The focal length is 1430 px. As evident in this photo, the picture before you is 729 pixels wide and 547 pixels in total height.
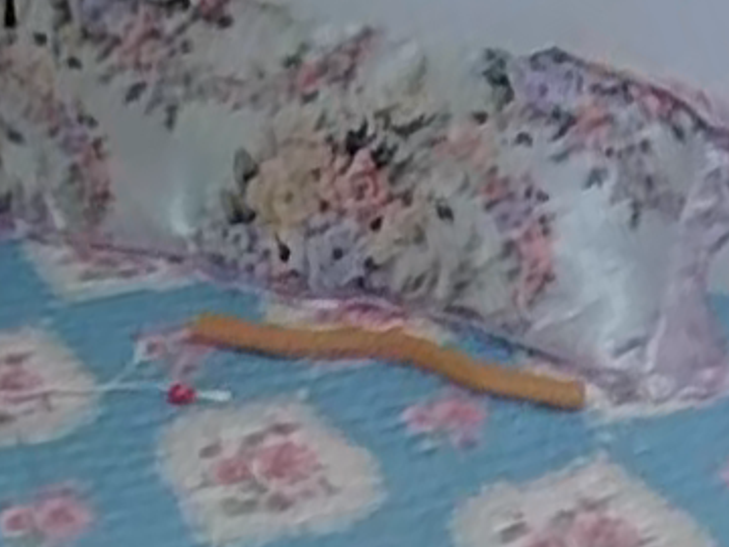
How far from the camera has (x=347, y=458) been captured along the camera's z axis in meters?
1.273

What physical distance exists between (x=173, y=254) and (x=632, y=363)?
51.0 centimetres

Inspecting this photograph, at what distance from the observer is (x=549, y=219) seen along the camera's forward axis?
1.433 meters

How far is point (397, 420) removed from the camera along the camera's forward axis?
1342mm

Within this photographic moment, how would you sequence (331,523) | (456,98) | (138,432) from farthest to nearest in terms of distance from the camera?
(456,98)
(138,432)
(331,523)

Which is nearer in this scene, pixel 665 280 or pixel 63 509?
pixel 63 509

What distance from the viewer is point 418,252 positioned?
146.2cm

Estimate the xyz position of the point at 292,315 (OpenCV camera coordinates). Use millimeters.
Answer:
(-75, 44, 1483)

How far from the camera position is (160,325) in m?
1.498

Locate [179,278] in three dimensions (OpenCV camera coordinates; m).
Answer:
(-0.200, 0.006, 1.545)

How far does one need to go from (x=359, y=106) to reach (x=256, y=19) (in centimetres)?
17.3

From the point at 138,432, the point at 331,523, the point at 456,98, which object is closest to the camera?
the point at 331,523

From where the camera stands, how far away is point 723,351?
1426 millimetres

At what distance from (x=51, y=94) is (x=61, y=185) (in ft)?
0.351

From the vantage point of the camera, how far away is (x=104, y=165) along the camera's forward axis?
1578 mm

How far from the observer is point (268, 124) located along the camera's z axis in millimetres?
1529

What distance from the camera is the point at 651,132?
145.7 cm

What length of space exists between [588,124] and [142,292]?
502mm

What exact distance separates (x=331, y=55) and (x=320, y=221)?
7.37 inches

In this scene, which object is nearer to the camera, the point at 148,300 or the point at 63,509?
the point at 63,509

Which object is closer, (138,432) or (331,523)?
(331,523)

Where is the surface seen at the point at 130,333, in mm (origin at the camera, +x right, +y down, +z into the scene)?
(-245, 63, 1496)

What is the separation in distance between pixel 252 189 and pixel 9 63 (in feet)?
1.032
